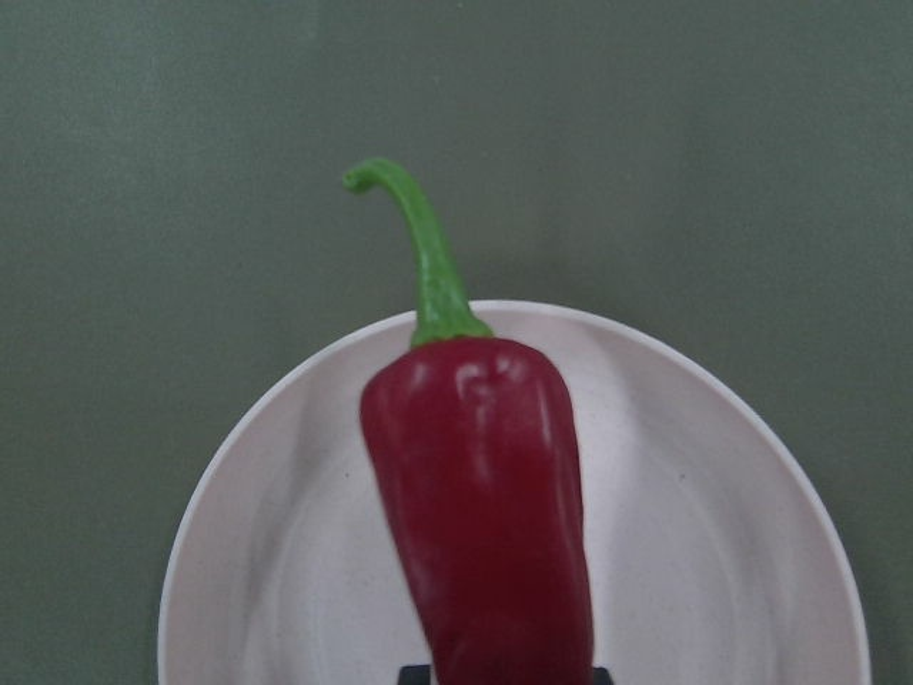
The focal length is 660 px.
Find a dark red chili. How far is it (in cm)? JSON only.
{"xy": [467, 420], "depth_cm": 13.1}
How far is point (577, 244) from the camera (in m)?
0.223
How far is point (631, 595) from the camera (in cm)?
20.6
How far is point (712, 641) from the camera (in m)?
0.201
